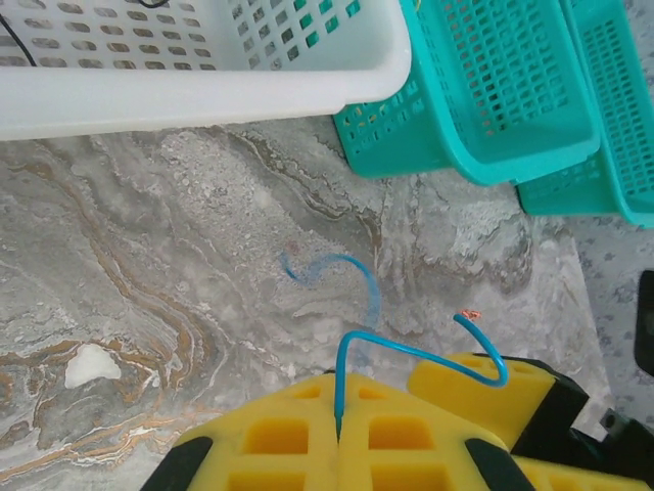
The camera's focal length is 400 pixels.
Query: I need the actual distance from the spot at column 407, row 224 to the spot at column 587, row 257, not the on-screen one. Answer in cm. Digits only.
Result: 43.2
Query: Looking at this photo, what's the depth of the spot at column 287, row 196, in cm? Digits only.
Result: 26.1
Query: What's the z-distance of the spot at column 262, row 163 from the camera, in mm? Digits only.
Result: 254
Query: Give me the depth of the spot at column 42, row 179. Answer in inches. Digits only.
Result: 7.0
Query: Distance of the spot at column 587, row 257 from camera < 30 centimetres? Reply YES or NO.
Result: NO
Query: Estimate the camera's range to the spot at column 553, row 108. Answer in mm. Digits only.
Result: 375
